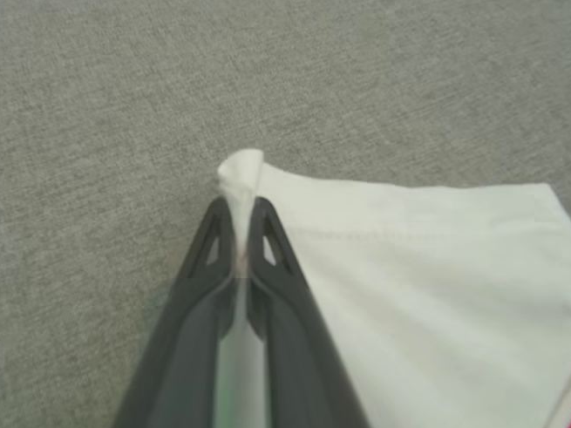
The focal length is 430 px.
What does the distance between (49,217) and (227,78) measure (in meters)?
0.072

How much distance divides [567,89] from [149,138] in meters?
0.154

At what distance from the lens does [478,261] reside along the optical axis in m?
0.128

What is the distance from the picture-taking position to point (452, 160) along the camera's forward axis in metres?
0.143

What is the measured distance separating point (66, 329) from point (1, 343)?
1.5cm

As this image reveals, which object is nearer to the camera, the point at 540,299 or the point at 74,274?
the point at 74,274

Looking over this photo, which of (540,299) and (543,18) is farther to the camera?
(543,18)

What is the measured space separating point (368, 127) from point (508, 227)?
0.051 m

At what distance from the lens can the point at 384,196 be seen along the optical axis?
13.2cm

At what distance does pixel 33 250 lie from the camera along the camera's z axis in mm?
104

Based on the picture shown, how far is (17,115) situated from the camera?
0.118 meters

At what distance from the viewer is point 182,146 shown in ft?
0.409

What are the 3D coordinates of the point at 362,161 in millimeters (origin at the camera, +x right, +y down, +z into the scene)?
(24, -17, 136)

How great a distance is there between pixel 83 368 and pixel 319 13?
0.145 metres

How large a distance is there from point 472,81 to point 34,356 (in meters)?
0.164

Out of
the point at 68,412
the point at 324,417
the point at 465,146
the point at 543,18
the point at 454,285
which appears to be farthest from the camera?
the point at 543,18

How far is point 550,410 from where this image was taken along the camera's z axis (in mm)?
119

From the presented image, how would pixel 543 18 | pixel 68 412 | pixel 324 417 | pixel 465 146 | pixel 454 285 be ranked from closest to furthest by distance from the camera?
pixel 324 417 → pixel 68 412 → pixel 454 285 → pixel 465 146 → pixel 543 18

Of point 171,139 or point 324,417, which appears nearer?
point 324,417

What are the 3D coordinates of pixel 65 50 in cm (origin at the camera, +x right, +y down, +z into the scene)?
(-7.4, -5.6, 13.2)

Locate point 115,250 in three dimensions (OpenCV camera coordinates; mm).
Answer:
(-45, 10, 109)

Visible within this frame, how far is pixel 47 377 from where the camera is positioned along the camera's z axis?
0.095m

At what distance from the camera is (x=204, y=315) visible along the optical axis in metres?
0.072
